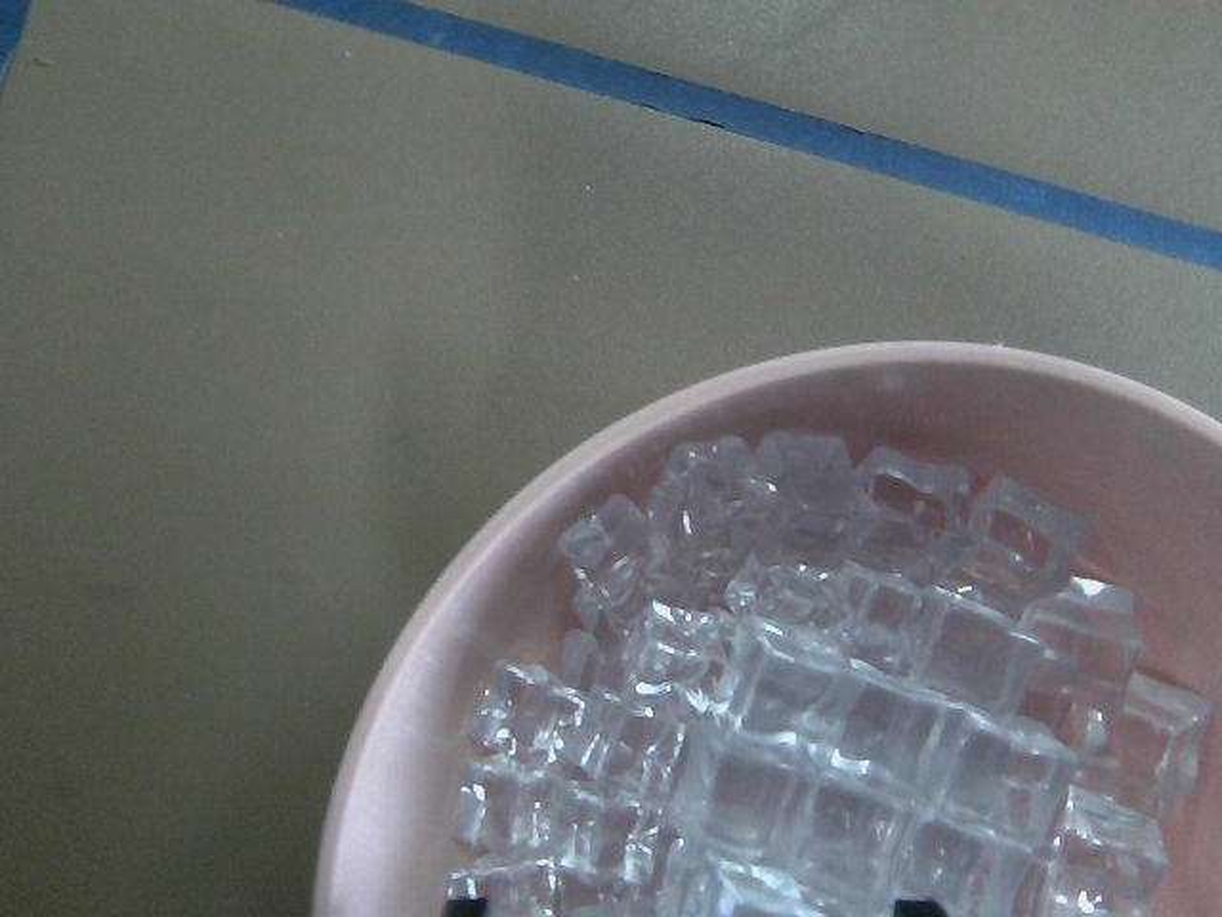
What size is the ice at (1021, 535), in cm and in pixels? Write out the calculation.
Actual size ≈ 2.6 cm
Opposite edges: (993, 603), (1038, 497)
Apparent size = √((1038 − 993)² + (603 − 497)²) = 115 px
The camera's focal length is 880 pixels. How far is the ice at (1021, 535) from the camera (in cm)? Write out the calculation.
Depth = focal length × actual size ÷ apparent size = 880 × 2.6 ÷ 115 = 19.9 cm
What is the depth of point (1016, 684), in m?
0.20
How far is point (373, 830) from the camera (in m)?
0.16
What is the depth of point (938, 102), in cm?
24.4
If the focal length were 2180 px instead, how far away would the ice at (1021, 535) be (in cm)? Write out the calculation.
Depth = focal length × actual size ÷ apparent size = 2180 × 2.6 ÷ 115 = 49.3 cm
